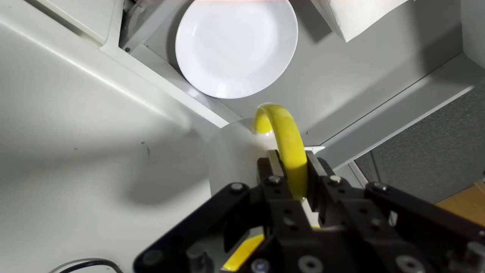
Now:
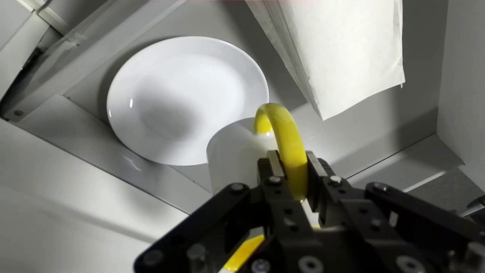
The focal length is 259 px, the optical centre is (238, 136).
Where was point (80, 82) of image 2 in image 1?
[155, 32]
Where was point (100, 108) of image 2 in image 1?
[168, 53]
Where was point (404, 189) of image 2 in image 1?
[433, 108]
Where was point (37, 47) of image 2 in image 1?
[123, 9]
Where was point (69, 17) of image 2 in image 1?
out of view
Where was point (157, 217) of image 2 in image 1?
[224, 121]
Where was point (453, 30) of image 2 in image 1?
out of view
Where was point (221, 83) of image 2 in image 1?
[258, 20]
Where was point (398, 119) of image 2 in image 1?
[421, 40]
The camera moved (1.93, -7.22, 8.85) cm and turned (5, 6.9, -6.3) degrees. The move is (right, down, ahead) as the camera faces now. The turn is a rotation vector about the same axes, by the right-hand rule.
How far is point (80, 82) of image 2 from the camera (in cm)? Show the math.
In image 1: (155, 32)
Lens distortion: small
With the camera's turn undone = (155, 32) rotated by (-5, -6.9, 6.3) degrees = (134, 43)
Parallax in x = 134 - 80 = 54 px
Pixels from centre = 134 - 238 = -104 px
Depth = (focal length * move right - pixels from centre * move ahead) / parallax = (259 * 1.93 - (-104) * 8.85) / 54 = (499.87 - (-920.4)) / 54 = 1420.27 / 54 = 26.3 cm
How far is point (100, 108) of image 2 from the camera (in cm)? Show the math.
In image 1: (168, 53)
Lens distortion: small
With the camera's turn undone = (168, 53) rotated by (-5, -6.9, 6.3) degrees = (144, 66)
Parallax in x = 144 - 100 = 44 px
Pixels from centre = 144 - 238 = -94 px
Depth = (focal length * move right - pixels from centre * move ahead) / parallax = (259 * 1.93 - (-94) * 8.85) / 44 = (499.87 - (-831.9)) / 44 = 1331.77 / 44 = 30.3 cm
